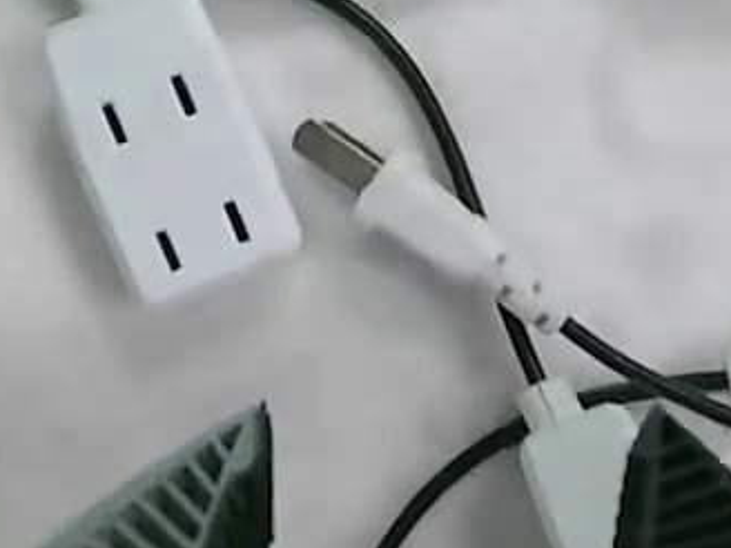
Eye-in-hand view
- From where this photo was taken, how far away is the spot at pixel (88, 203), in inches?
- 6.6 in
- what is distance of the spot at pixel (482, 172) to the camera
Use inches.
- 6.7 in
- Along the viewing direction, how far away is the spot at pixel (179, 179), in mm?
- 157 mm
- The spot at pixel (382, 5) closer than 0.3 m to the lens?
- yes
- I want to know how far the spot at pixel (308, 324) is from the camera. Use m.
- 0.167 m
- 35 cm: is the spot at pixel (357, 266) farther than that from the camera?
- no
